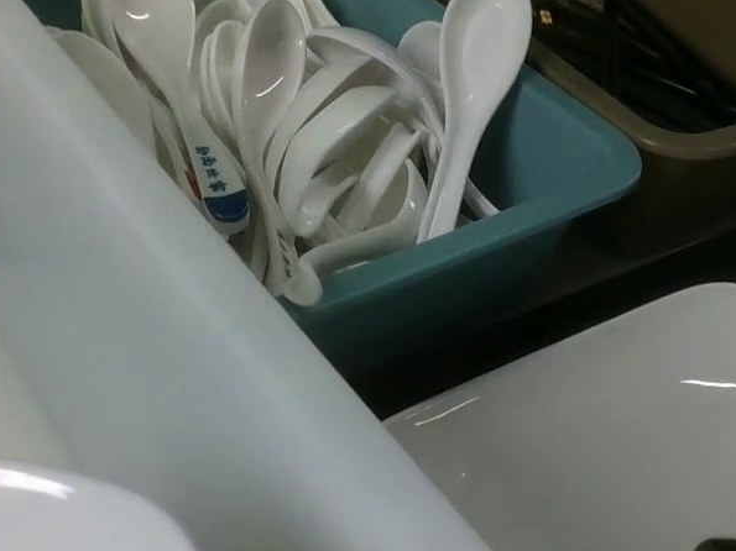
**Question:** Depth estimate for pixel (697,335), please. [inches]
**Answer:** 19.6 inches

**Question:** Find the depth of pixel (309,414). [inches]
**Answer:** 10.5 inches

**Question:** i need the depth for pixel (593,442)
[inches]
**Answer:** 18.0 inches

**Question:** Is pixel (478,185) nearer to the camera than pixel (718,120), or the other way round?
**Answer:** pixel (478,185)

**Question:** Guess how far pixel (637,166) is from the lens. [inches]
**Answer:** 18.3 inches

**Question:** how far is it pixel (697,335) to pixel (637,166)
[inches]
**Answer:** 3.4 inches

